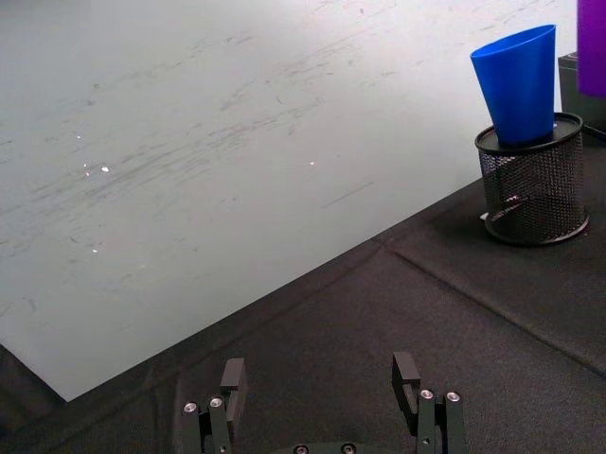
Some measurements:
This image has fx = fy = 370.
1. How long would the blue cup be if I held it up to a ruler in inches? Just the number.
3.7
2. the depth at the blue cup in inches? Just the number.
11.5
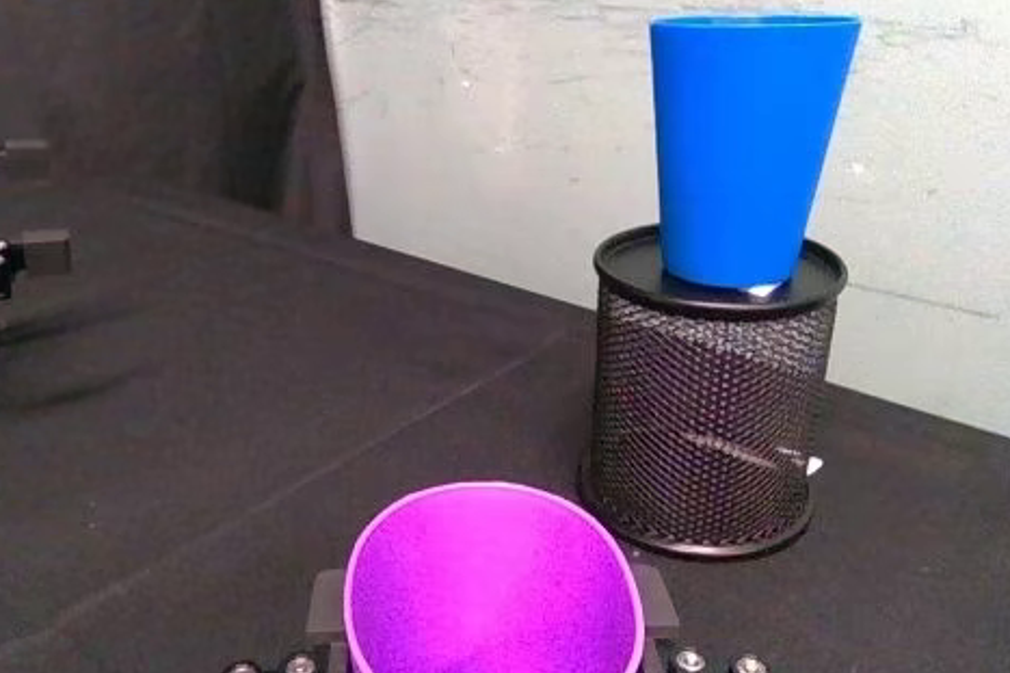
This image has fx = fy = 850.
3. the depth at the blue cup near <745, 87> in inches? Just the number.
9.8
